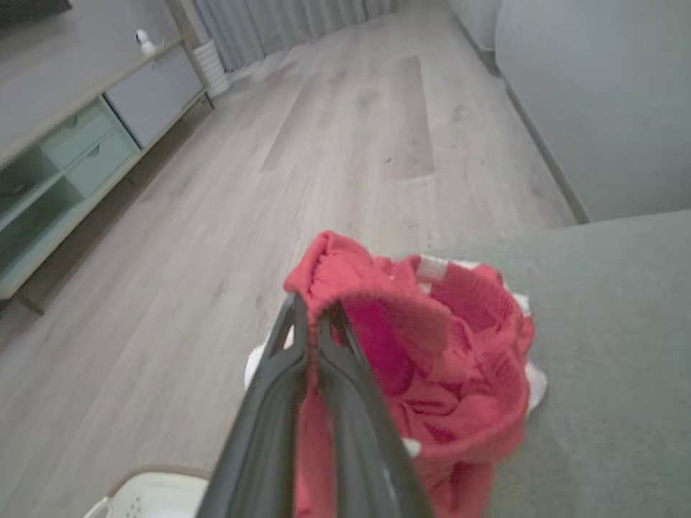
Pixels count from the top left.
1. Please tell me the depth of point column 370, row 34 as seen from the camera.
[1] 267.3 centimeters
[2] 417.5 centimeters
1
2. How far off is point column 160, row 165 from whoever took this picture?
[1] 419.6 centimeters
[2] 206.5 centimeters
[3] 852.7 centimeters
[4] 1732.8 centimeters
2
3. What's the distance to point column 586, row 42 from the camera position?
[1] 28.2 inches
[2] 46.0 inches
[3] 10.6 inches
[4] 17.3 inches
1
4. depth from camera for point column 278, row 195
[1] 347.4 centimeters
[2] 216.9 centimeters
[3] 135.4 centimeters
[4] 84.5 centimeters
3
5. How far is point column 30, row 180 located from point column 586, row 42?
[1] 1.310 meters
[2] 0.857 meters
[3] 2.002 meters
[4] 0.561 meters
3
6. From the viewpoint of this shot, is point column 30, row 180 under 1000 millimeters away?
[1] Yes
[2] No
2
